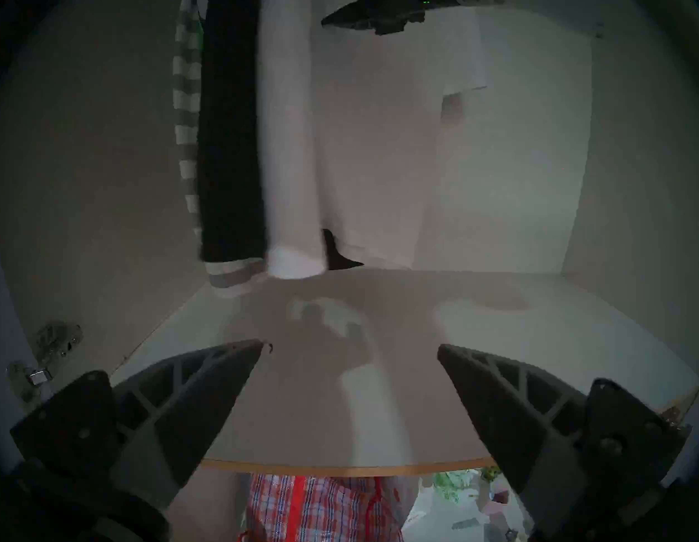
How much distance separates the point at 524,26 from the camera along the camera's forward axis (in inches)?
19.06

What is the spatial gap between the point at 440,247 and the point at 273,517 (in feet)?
2.767

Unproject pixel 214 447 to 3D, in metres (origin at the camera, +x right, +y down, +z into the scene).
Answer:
(-0.135, 0.176, 0.242)

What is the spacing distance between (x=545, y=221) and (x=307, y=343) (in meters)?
0.688

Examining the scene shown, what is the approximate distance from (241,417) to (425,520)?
91.6cm

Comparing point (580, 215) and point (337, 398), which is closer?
point (337, 398)

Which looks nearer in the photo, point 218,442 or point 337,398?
point 218,442

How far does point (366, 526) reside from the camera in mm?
623

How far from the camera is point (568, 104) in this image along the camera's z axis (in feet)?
1.819

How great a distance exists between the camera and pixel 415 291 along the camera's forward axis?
60.3 cm

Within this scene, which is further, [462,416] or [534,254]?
[534,254]

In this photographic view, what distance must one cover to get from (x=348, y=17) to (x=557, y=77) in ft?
2.061

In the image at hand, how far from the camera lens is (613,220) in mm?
543

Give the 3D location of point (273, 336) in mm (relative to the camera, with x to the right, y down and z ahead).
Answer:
(-123, 106, 430)

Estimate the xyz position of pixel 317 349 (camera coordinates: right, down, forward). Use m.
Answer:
(-0.048, 0.118, 0.403)

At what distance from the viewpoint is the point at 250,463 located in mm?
232

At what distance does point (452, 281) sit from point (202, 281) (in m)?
0.592

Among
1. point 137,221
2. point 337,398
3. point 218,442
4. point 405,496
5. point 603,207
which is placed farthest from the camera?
point 405,496

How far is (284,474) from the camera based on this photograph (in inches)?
9.08

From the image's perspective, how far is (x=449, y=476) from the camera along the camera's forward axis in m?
0.792

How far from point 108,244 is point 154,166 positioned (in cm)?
16.0

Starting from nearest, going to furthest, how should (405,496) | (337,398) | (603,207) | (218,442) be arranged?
(218,442) → (337,398) → (603,207) → (405,496)

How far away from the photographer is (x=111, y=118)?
11.21 inches
